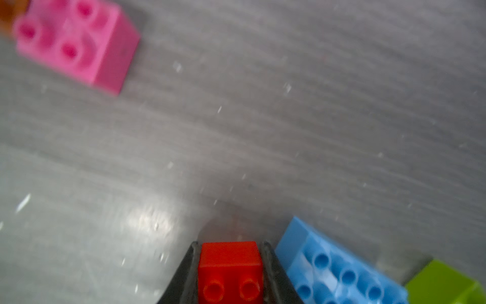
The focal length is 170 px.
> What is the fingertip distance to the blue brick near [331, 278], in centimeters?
Approximately 4.7 cm.
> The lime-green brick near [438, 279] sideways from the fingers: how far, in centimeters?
Right by 11.9 cm.
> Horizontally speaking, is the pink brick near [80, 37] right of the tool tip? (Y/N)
N.
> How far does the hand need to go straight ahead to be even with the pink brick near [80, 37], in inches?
Approximately 0.6 in.
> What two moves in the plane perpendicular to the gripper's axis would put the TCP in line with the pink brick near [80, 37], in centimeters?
Left by 6.2 cm, then up by 9.6 cm.
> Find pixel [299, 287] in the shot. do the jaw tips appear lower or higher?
Higher.
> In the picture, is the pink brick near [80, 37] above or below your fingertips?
Above.
